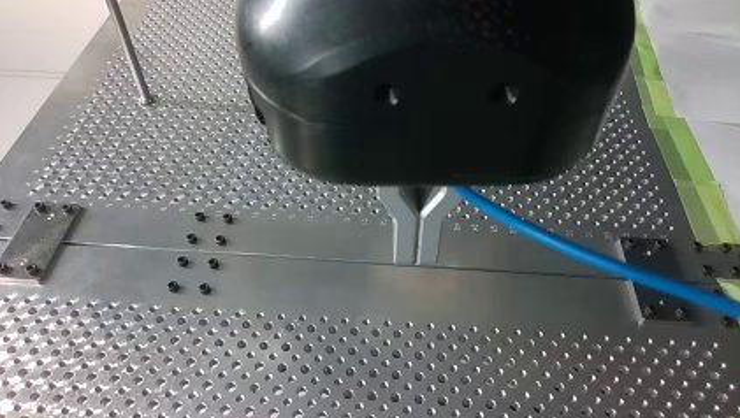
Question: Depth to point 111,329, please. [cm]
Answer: Along the camera's viewing axis, point 111,329 is 48.7cm out.

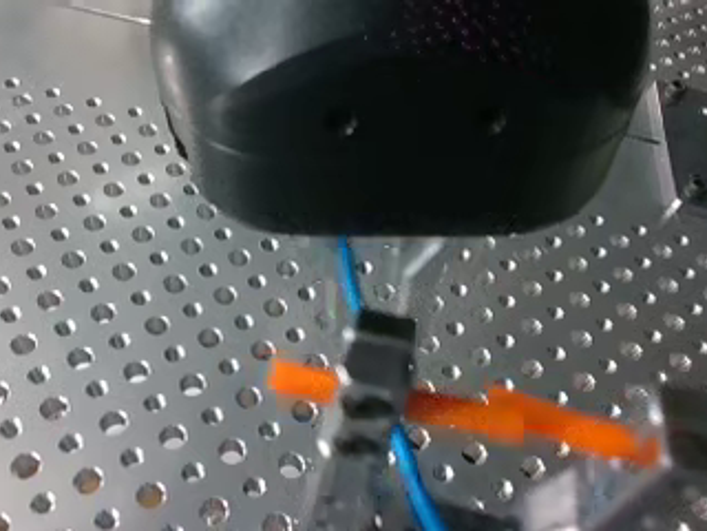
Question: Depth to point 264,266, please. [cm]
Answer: Along the camera's viewing axis, point 264,266 is 26.8cm out.

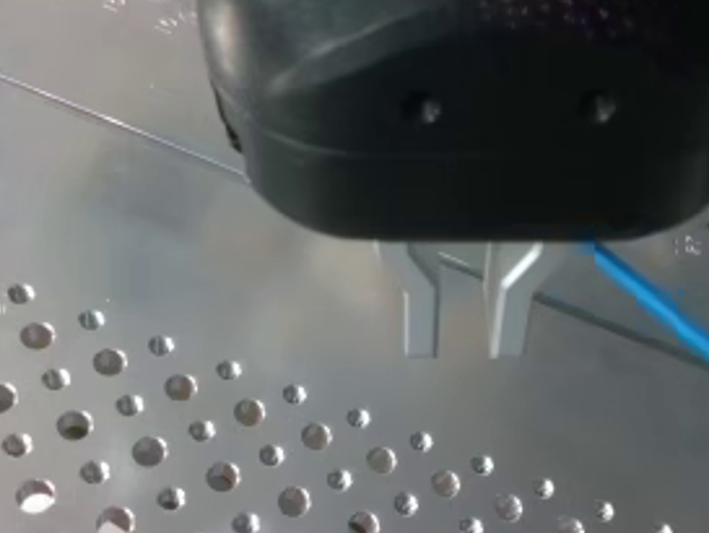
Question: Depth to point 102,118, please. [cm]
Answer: Along the camera's viewing axis, point 102,118 is 26.8cm out.

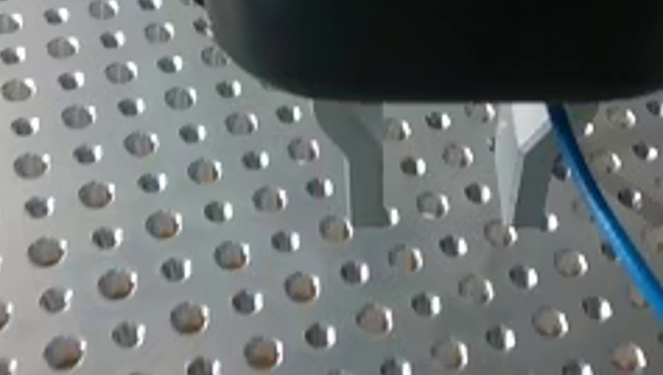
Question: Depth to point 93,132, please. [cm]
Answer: Along the camera's viewing axis, point 93,132 is 24.1cm out.

